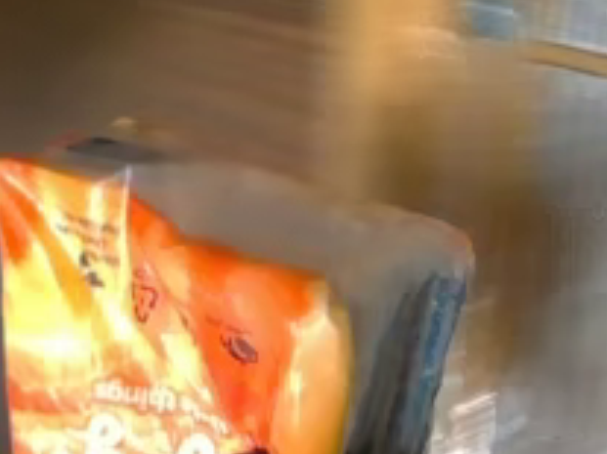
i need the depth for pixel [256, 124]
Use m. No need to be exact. 0.22m
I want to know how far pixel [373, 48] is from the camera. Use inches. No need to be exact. 6in
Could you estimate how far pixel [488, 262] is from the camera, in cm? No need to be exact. 14cm
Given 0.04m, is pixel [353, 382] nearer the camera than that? no
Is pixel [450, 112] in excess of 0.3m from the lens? no
